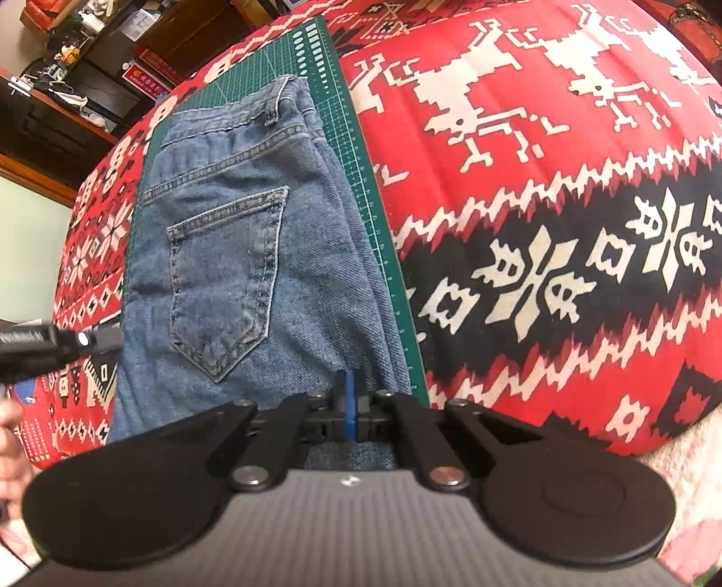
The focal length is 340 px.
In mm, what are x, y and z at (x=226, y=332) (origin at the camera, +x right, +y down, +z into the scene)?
(-79, 22, 206)

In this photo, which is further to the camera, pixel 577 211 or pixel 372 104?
pixel 372 104

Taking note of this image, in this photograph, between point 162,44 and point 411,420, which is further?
point 162,44

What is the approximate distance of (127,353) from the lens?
0.826 ft

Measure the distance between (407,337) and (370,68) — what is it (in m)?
0.230

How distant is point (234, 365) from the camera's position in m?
0.201

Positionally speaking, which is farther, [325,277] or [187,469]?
[325,277]

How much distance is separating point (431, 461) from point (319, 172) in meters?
0.187

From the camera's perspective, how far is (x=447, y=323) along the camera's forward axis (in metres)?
0.169

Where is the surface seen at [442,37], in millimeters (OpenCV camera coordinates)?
(80, -226, 219)

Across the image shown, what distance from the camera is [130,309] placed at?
0.260 meters

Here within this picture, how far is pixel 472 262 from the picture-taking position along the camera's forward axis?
0.171m

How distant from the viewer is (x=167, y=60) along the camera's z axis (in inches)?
50.26

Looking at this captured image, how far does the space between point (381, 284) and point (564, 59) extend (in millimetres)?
227

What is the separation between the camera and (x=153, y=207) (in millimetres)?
258

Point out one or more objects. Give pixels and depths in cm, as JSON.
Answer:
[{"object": "green mat", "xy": [361, 190], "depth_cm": 20.9}]

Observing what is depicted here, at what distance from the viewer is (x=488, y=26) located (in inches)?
7.91

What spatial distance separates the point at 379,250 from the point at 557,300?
0.338 ft
